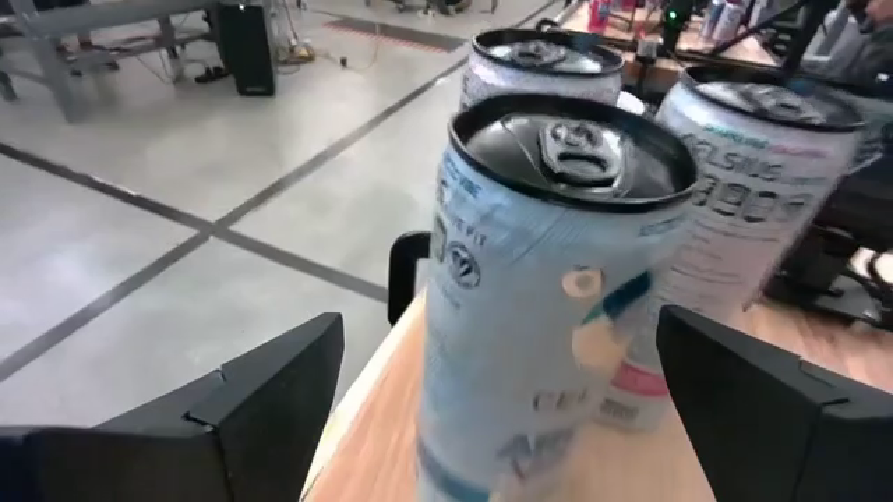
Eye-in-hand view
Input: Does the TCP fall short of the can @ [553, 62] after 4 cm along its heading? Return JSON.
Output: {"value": true}
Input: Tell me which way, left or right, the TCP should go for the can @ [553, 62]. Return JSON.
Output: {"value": "right"}
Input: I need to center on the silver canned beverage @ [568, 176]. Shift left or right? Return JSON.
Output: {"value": "right"}
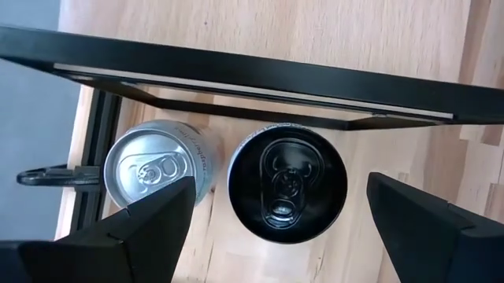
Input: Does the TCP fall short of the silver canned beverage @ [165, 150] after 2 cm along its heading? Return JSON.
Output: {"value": true}
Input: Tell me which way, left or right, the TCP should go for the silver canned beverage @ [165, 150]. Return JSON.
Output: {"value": "left"}
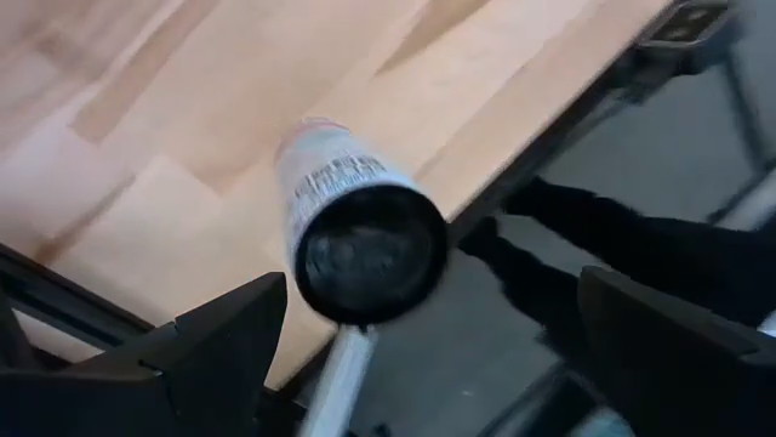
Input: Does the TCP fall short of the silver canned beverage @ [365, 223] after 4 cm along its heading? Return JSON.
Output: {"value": false}
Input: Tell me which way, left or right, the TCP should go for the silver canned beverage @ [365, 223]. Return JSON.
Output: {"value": "left"}
